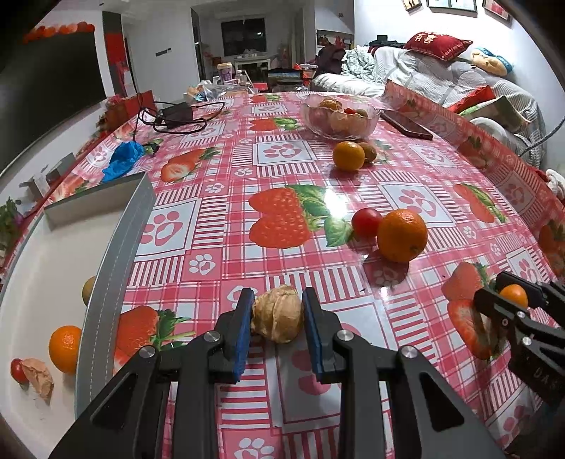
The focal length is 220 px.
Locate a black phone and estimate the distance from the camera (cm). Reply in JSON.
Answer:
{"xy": [406, 123], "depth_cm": 35.2}

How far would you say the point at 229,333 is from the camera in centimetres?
7.9

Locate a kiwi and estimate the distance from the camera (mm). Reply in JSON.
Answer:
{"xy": [369, 151], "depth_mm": 222}

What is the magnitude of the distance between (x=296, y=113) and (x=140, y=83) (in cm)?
466.1

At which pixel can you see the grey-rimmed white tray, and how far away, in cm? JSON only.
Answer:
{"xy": [105, 278], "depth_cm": 10.8}

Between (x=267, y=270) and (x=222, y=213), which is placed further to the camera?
(x=222, y=213)

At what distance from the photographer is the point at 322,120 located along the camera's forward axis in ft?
0.86

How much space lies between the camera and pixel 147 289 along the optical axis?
0.442 feet

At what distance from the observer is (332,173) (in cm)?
22.0

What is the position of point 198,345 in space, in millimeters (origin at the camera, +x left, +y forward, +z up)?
(29, 70, -39)

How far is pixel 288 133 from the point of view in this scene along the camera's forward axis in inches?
11.99

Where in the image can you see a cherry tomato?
(16,369)

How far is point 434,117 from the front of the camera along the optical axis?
352mm

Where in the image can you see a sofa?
[441,77]

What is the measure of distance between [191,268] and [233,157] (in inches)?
6.54

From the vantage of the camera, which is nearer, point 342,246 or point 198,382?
point 198,382

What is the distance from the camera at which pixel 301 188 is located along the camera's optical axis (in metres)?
0.20

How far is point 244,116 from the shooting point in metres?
0.38

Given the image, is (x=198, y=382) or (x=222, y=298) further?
(x=222, y=298)

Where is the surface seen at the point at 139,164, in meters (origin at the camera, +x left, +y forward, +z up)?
(0.220, 0.281, 0.122)

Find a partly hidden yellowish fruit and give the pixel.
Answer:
(87, 288)

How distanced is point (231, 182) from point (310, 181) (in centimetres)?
8.1

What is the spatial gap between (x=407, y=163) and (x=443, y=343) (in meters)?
0.24
